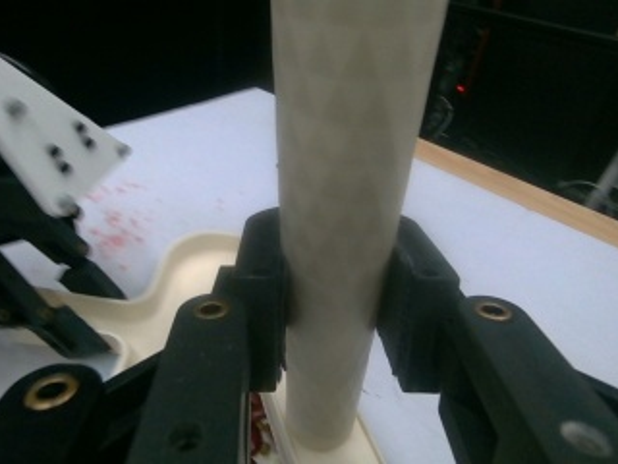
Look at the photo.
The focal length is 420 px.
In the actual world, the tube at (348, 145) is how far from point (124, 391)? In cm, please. around 5.2cm
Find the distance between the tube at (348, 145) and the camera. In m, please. around 0.066m
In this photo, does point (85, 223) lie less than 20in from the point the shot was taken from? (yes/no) yes
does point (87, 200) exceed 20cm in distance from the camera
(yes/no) yes
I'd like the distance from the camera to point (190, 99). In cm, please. around 134.8cm
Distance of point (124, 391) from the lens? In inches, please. around 2.5in
